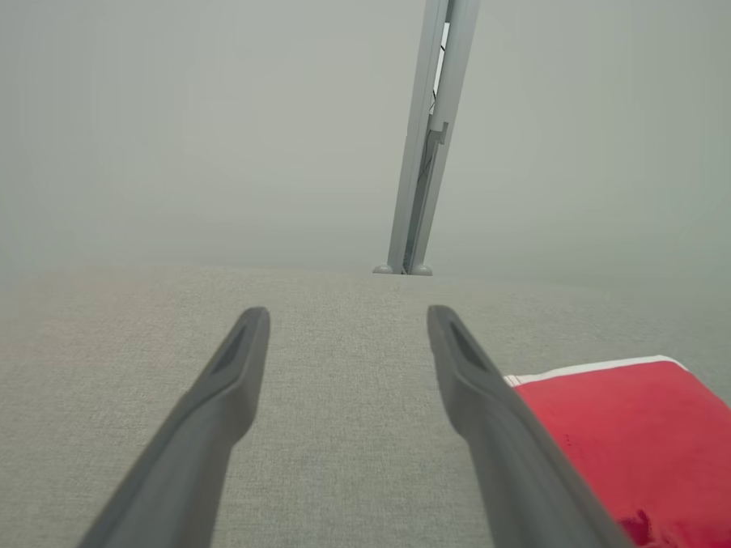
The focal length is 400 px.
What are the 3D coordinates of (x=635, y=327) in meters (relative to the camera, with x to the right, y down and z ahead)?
(0.273, 0.054, 0.401)

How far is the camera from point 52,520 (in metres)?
0.184

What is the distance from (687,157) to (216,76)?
79.2cm

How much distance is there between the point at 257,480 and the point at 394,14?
61.2 centimetres

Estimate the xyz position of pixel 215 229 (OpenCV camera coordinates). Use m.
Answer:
(-0.271, -0.080, 0.715)

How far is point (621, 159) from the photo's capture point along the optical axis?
27.21 inches

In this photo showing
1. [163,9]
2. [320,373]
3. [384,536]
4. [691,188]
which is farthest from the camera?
[691,188]

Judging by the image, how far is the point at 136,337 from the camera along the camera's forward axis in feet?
1.025

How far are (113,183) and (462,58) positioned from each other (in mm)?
602

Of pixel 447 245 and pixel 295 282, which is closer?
pixel 295 282

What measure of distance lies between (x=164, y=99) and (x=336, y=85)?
0.265 meters

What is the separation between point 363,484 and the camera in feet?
0.711

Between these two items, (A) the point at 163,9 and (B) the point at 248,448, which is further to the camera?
(A) the point at 163,9

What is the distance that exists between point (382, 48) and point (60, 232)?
0.644 m

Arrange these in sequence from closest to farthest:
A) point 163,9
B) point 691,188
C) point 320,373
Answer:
1. point 320,373
2. point 163,9
3. point 691,188

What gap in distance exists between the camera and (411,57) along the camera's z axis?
1.972ft

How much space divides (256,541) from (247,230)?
0.594 m

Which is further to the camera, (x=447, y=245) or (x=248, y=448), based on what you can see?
(x=447, y=245)

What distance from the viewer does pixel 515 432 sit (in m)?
0.067

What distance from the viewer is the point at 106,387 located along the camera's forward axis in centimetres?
26.2

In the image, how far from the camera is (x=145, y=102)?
609mm

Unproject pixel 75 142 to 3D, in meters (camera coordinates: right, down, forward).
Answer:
(-0.470, -0.213, 0.629)

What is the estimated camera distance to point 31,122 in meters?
0.611
